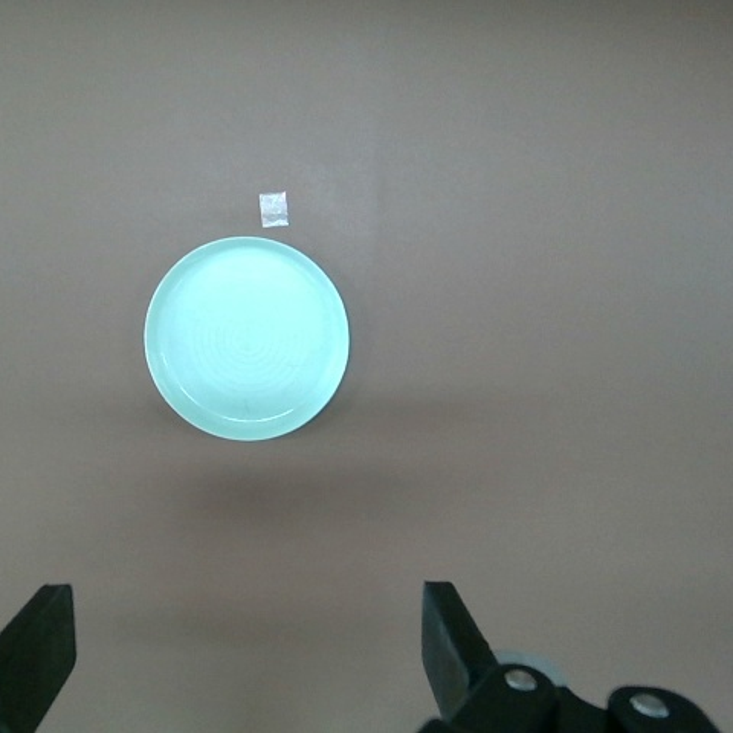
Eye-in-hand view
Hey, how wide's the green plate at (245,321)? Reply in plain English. About 7.3 inches across.
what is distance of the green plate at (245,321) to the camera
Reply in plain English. I'd say 21.4 inches.
